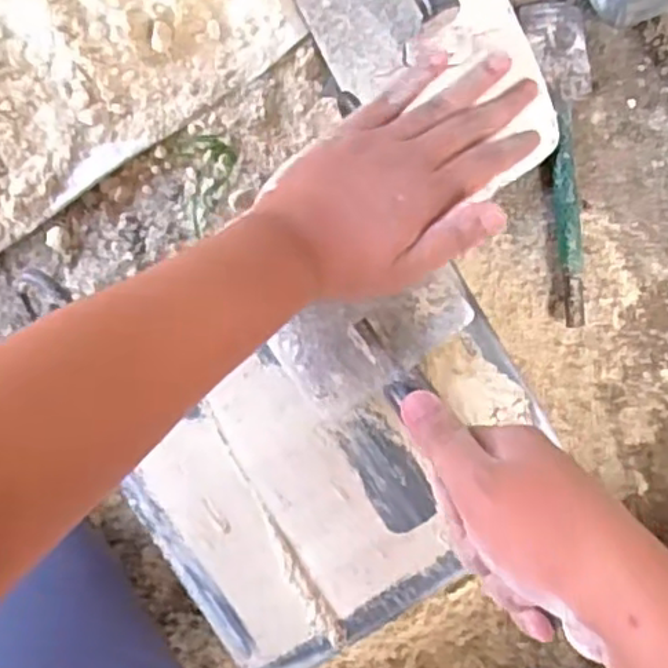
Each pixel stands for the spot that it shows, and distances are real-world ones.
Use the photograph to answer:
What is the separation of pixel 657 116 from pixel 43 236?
18.61 inches

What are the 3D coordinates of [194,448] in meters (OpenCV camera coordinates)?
(-0.084, 0.069, 0.477)

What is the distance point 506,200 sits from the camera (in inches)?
23.20

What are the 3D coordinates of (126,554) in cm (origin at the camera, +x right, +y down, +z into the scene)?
(-15.9, 16.8, 60.3)

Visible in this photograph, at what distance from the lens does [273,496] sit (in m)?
0.483

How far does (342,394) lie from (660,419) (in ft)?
0.998

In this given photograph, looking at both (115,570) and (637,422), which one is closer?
(115,570)

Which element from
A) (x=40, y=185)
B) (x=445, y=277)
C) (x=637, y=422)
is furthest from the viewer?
(x=637, y=422)

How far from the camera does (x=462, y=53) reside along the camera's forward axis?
1.857 feet

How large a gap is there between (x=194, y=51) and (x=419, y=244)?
0.845 feet

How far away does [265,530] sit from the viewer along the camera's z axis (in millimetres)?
485

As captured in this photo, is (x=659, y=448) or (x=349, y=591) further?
(x=659, y=448)

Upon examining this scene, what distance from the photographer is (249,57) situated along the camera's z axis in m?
0.564

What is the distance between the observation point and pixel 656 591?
0.962 ft

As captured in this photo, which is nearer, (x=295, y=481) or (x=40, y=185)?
(x=295, y=481)

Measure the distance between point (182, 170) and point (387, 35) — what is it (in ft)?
0.594

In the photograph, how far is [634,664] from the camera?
291 mm

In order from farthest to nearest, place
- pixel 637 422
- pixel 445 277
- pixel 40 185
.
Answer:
pixel 637 422 > pixel 40 185 > pixel 445 277

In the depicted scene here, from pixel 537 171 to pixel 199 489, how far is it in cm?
34.3

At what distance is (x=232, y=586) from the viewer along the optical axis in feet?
1.607

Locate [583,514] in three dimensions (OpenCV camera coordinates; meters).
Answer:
(0.100, 0.072, 0.311)

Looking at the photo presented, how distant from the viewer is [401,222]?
423 mm

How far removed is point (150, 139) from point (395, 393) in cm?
29.3
